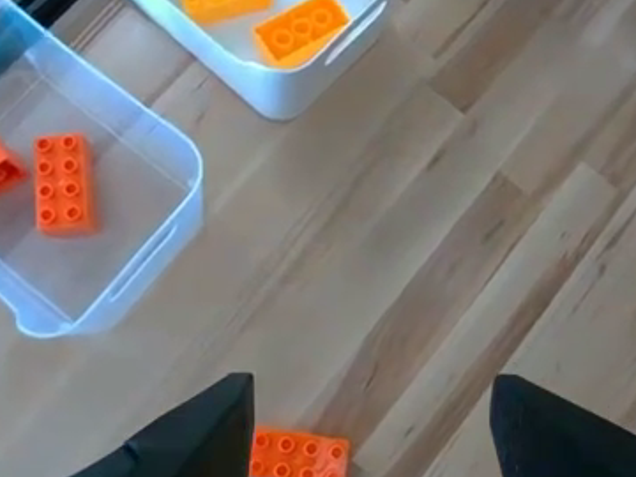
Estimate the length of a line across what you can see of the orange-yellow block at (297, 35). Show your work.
Physical size ≈ 6.5 cm
Edge pixels: (261, 54), (343, 12)
Apparent size = √((343 − 261)² + (54 − 12)²) = 92 px
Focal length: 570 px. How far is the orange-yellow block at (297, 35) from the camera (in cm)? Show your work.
Distance = focal length × physical size / apparent size = 570 × 6.5 / 92 = 40.3 cm
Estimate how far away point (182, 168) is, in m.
0.385
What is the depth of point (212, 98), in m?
0.408
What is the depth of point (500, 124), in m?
0.421
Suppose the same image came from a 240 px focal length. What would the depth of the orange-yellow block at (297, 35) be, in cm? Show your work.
Distance = focal length × physical size / apparent size = 240 × 6.5 / 92 = 17.0 cm
